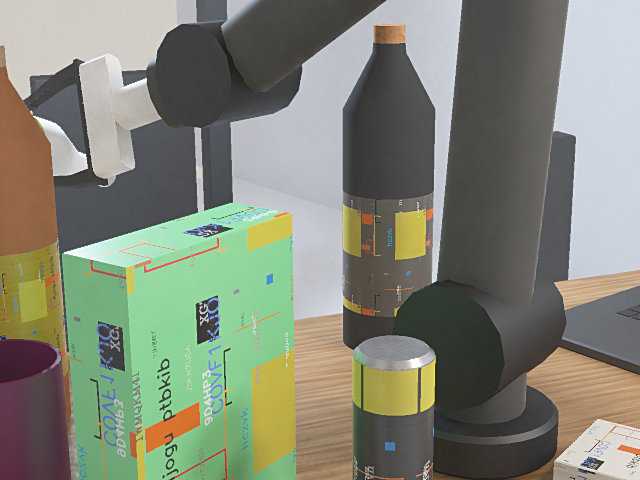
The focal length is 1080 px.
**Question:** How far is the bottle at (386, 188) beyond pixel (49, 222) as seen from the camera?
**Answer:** About 0.142 metres

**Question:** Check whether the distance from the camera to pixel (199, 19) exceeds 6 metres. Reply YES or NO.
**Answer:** NO

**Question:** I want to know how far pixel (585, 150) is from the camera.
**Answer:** About 3.584 metres

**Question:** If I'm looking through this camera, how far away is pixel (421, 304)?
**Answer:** About 0.794 metres

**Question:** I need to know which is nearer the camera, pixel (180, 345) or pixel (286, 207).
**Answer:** Pixel (180, 345)

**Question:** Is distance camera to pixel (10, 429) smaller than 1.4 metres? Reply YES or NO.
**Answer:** YES

